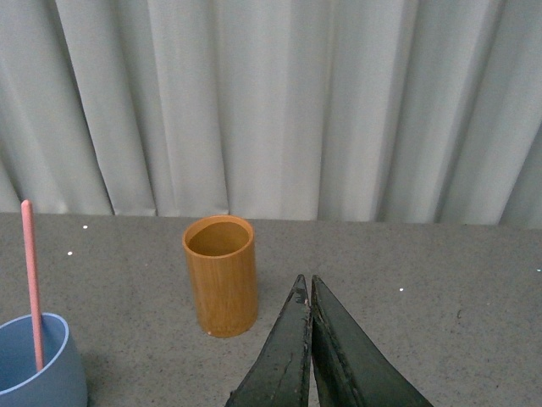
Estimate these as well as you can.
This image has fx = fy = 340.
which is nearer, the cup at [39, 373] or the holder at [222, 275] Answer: The cup.
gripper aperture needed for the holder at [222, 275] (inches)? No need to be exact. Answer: 3 inches wide.
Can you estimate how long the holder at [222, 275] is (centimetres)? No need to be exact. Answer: 15 centimetres.
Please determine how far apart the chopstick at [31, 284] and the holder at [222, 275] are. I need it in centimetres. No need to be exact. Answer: About 17 centimetres, straight-line.
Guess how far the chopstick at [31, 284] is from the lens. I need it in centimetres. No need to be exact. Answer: Estimated at 27 centimetres.
